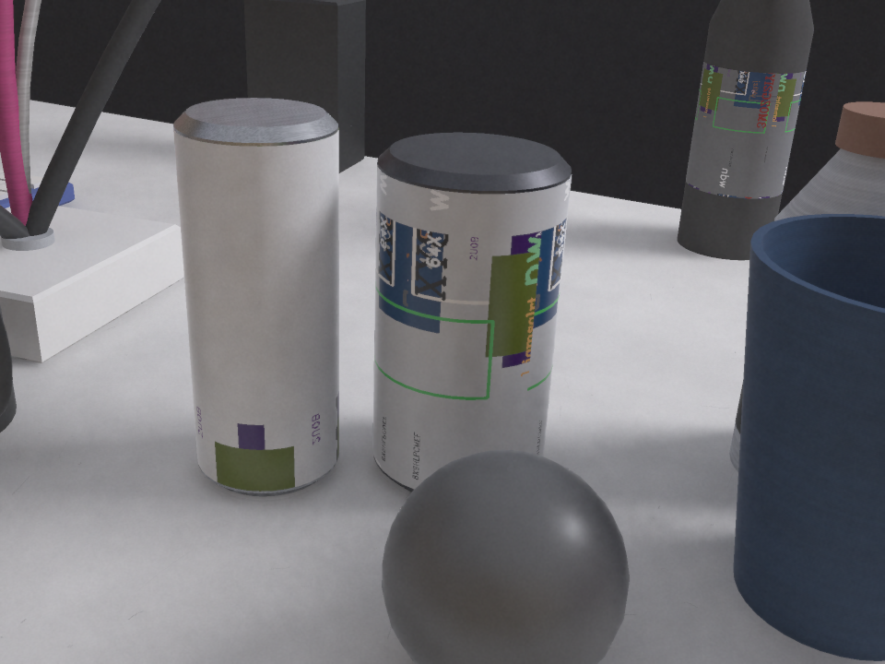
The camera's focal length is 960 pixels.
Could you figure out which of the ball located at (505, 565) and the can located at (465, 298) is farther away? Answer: The can.
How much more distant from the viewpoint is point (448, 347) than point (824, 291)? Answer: 3.0 inches.
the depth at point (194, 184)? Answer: 11.9 inches.
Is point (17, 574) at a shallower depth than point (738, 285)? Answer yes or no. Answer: Yes.
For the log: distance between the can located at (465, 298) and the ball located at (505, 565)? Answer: 4.2 inches.
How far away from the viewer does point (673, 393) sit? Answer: 17.1 inches.
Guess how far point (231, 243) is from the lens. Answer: 12.0 inches.
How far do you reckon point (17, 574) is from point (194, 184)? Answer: 5.3 inches.
